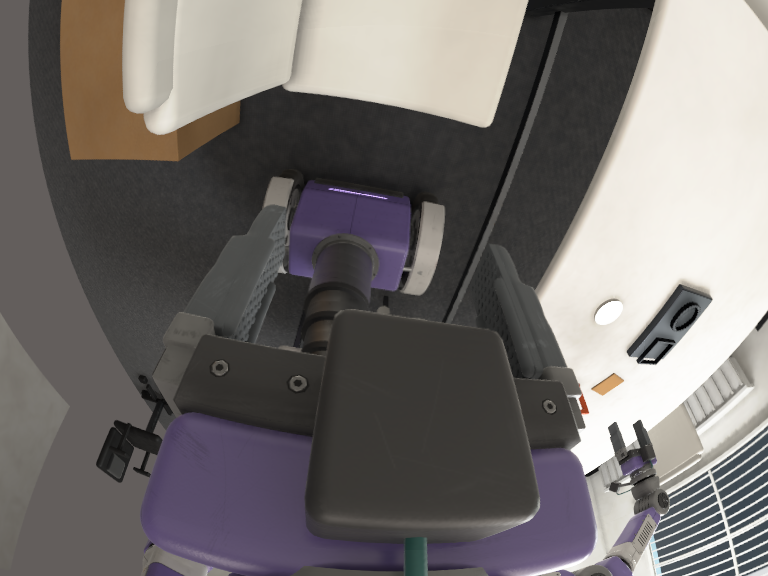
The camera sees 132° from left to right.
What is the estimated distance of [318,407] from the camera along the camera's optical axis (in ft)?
0.142

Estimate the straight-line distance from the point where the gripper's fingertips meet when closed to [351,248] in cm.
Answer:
74.2

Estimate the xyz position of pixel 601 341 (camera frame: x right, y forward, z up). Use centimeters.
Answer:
(48.5, 63.1, -11.9)

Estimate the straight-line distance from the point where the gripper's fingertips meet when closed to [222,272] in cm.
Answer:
7.8

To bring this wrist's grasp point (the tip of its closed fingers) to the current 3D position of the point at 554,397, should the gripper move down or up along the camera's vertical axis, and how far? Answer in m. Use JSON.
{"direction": "down", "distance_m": 0.047}

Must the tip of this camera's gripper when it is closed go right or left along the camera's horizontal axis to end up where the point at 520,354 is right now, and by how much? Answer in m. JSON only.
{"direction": "right", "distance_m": 0.045}

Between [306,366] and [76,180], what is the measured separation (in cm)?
191.1

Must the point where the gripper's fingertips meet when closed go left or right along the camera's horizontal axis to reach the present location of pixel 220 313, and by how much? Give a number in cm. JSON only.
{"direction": "left", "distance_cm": 4.8}

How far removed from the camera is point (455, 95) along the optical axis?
1.940ft

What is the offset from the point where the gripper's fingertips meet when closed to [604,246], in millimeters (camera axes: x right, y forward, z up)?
(371, 319, 51)

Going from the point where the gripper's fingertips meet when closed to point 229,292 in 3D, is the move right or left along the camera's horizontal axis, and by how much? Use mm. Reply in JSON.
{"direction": "left", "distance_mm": 48}

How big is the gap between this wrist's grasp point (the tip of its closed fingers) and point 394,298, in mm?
1394

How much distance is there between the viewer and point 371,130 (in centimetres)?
105.9

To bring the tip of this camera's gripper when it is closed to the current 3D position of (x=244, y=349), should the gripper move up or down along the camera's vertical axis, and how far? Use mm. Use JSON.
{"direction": "down", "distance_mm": 33}

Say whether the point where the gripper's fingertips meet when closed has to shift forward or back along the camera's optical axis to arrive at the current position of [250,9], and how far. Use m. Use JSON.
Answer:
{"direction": "forward", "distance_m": 0.135}

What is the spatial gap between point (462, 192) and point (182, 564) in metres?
1.290

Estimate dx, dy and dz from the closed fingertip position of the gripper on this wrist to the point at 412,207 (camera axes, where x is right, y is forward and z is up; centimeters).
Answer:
(10.4, 104.0, 27.6)

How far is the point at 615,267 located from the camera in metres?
0.502

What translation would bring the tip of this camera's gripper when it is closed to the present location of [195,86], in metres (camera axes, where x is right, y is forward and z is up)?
(-0.187, 0.095, 0.181)

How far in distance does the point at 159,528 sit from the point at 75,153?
1171 mm
